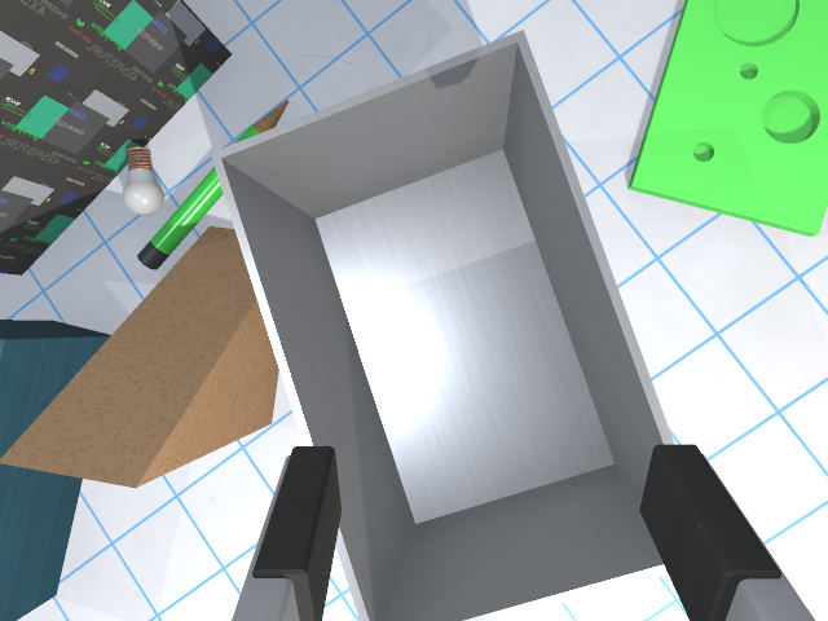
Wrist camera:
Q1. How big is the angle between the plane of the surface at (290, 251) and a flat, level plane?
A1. Roughly 90°

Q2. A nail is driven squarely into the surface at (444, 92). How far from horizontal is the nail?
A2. Roughly 0°

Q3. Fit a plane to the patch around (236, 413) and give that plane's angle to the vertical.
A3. Roughly 0°

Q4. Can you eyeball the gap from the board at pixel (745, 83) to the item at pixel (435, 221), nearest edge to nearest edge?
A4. Roughly 56 mm

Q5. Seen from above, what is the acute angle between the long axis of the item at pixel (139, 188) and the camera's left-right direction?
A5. Roughly 82°

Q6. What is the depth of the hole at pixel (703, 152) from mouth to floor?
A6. Roughly 5 mm

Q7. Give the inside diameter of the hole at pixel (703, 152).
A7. Roughly 11 mm

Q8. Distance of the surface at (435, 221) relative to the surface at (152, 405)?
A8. Roughly 179 mm

